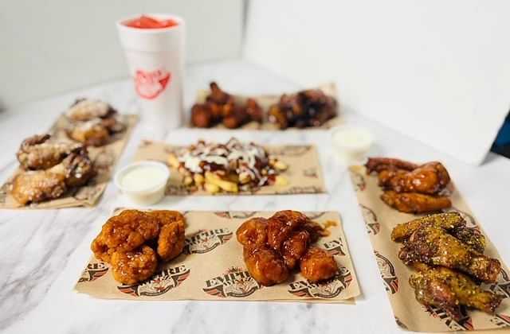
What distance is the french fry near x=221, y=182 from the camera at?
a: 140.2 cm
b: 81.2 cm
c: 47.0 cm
b
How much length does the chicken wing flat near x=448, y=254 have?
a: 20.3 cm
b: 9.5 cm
b
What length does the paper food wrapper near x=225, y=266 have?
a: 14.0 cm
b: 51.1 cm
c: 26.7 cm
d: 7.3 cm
c
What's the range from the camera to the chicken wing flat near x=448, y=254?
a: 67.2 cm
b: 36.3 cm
a
